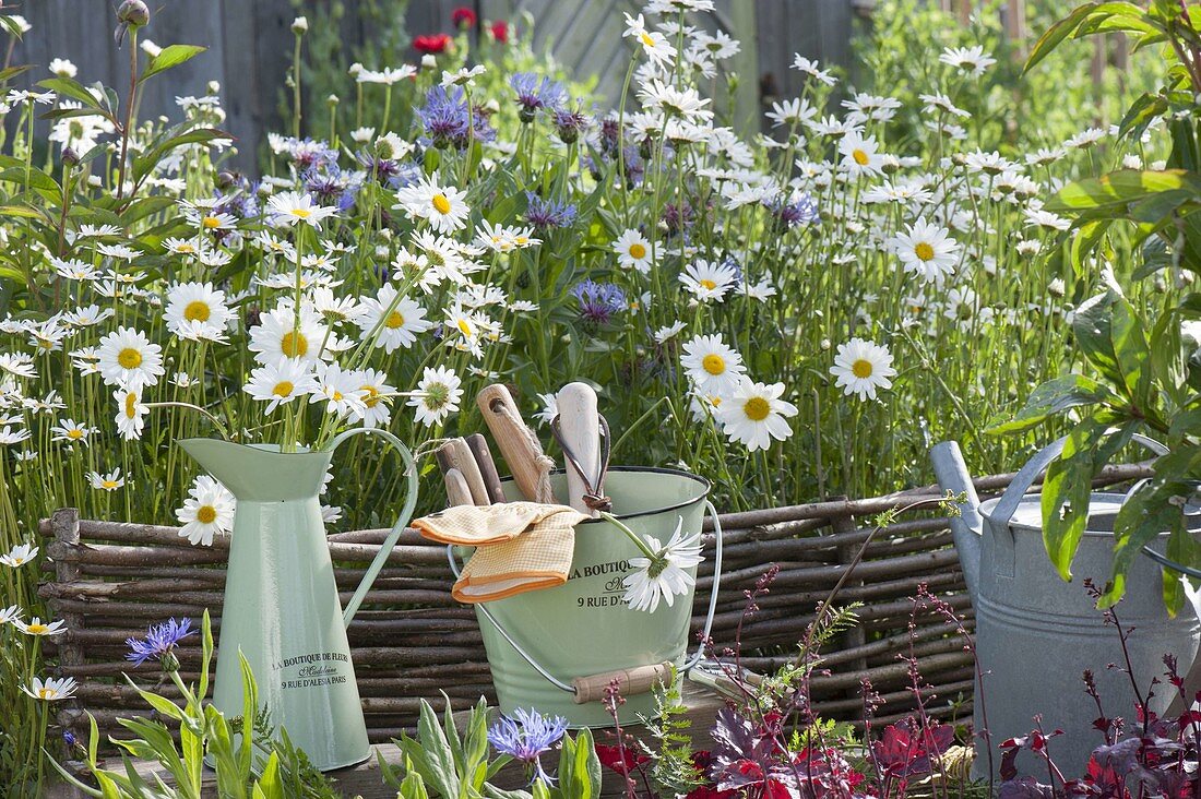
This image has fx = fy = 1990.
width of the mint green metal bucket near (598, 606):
0.21m.
